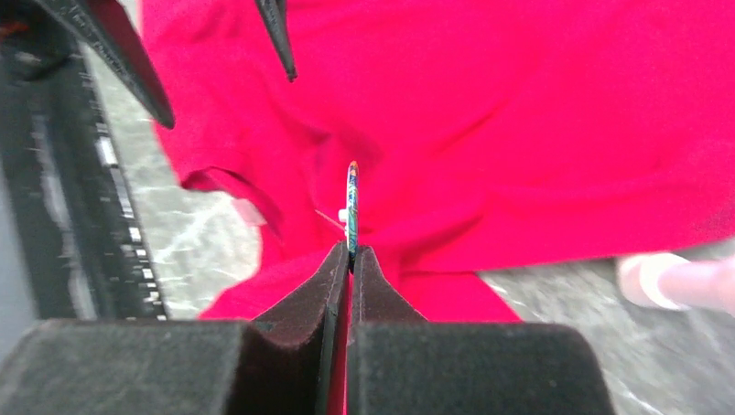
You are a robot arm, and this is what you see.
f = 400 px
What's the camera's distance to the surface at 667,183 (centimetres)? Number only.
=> 25.7
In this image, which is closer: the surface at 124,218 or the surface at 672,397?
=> surface at 672,397
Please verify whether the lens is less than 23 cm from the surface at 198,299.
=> Nope
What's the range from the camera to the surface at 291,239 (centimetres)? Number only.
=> 31.6
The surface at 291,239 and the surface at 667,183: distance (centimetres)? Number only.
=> 26.7
